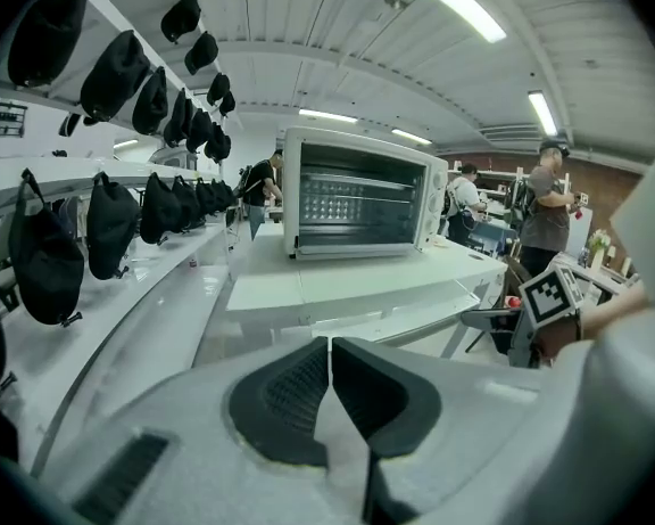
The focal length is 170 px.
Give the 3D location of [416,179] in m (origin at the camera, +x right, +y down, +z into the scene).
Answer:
(0.238, -0.220, 0.398)

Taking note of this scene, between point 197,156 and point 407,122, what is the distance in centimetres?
450.6

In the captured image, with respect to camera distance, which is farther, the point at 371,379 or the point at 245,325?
the point at 245,325

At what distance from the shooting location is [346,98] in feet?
8.55

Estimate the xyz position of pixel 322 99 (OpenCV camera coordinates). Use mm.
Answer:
(-111, -3354, 2712)

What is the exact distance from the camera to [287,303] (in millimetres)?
234

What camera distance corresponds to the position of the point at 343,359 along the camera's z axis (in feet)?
0.30

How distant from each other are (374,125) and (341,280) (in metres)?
5.01

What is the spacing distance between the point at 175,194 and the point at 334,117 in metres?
3.56

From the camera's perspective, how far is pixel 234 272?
1.81m

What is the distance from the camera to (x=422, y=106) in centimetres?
238.6

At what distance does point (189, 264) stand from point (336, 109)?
4.21 metres

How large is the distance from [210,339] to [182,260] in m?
0.57

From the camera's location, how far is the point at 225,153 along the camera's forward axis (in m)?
1.09

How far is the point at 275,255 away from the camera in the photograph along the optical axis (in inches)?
15.72

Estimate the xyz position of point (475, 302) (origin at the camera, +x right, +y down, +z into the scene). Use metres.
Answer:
(0.290, 0.081, 0.272)

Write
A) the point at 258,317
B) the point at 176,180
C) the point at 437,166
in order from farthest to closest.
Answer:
the point at 176,180
the point at 437,166
the point at 258,317

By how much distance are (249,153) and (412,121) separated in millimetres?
4135

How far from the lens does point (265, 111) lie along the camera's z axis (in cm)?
291.2

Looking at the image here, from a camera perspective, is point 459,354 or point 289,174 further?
point 459,354

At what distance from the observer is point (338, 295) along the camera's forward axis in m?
0.26

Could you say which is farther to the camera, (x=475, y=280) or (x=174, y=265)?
(x=174, y=265)

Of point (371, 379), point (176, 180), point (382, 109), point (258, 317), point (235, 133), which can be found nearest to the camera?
point (371, 379)
